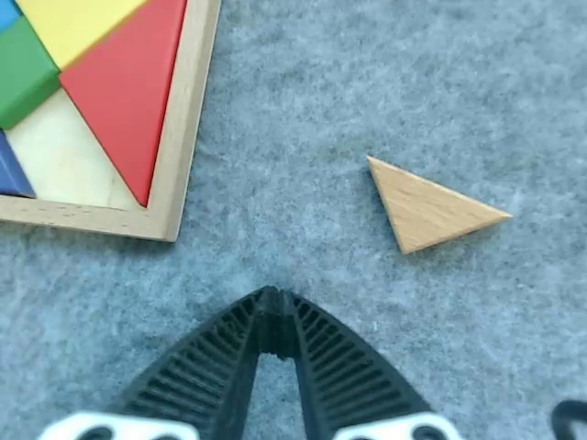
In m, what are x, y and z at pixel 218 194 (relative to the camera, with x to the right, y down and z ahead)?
(-0.031, -0.009, 0.150)

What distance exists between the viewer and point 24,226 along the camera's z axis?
164 mm

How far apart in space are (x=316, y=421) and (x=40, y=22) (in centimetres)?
18.7

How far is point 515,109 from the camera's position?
135 millimetres

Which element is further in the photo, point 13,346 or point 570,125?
point 13,346

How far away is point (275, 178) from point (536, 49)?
0.097 metres

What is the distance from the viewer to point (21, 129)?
171 mm

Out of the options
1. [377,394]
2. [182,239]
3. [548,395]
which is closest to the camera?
[377,394]

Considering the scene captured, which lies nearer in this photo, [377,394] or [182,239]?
[377,394]

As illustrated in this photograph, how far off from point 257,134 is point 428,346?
9.3 cm

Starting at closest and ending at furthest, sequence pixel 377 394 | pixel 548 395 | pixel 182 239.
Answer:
pixel 377 394, pixel 548 395, pixel 182 239

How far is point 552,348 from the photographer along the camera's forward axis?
0.124 m

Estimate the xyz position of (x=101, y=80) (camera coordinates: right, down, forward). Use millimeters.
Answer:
(-78, -54, 159)

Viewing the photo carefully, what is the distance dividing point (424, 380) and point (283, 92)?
10.9 centimetres

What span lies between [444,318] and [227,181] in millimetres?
87

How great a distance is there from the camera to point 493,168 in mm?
133

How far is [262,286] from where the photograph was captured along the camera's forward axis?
0.140 m

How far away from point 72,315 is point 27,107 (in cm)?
8.7

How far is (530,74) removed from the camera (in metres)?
0.136

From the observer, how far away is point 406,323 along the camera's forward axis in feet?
0.432

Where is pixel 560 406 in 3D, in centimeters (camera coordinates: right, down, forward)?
(7.5, 5.5, 12.1)

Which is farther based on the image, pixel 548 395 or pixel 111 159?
pixel 111 159

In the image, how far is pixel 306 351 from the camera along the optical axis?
99 millimetres
